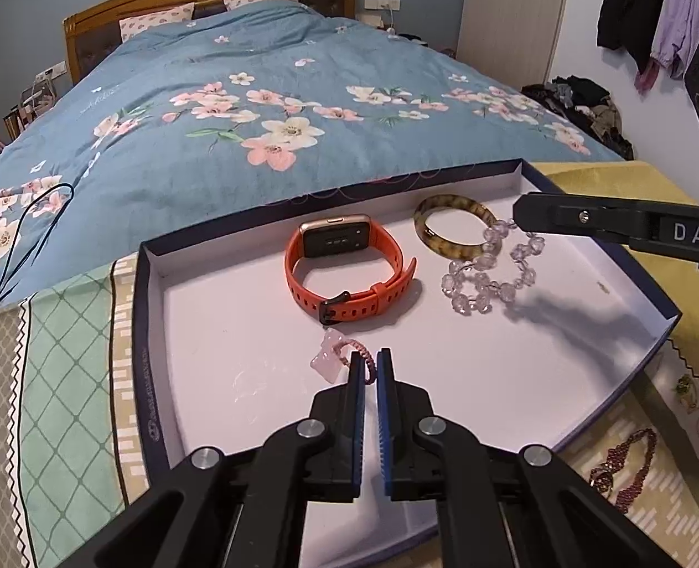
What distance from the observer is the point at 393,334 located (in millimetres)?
177

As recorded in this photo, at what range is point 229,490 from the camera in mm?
66

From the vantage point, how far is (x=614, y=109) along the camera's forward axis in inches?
43.35

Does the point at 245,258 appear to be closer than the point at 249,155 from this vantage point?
Yes

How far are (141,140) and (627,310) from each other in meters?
0.62

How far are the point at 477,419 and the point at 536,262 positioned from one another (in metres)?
0.13

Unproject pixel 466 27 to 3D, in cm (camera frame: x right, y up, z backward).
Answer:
(83.5, 188.4, -187.7)

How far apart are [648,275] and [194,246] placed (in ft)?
1.00

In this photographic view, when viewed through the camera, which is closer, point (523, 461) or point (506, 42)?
point (523, 461)

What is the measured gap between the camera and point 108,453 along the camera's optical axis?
12.4 cm

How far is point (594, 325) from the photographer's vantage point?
0.588 feet

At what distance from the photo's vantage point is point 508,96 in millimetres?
746

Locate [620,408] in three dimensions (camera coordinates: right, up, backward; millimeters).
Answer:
(156, -75, -142)

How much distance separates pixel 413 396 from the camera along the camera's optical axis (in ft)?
0.32

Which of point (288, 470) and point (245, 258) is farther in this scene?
point (245, 258)

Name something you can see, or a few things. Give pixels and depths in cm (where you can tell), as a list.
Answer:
- tortoiseshell bangle [453,223]
- pale pink charm [332,359]: 16.3 cm
- clear bead bracelet [482,279]
- dark red bead necklace [625,464]
- shallow white-lined box [475,359]: 16.7 cm
- orange smartwatch [348,265]: 20.8 cm

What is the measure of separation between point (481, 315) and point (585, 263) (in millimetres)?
114

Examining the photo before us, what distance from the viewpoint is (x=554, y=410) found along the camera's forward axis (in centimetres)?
14.5
